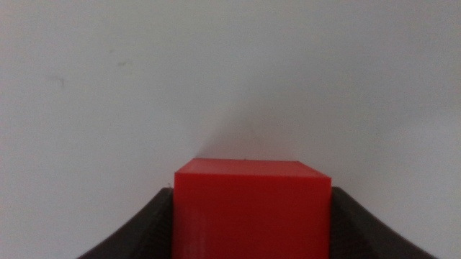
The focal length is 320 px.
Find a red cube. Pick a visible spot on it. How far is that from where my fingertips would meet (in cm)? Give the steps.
Where the fingertips would meet: pixel (245, 218), depth ≈ 11.9 cm
Red cube: pixel (252, 205), depth ≈ 10.2 cm
Forward = object depth - fingertip depth = 10.2 - 11.9 = -1.7 cm
Right of the fingertips ≈ 0.1 cm
Down from the fingertips ≈ -0.9 cm
Total distance = sqrt(forward^2 + right^2 + down^2) = sqrt((-1.7)^2 + 0.1^2 + (-0.9)^2) = 1.9 cm
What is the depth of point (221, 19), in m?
0.154
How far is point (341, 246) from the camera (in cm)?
10.1
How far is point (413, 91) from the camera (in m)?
0.151
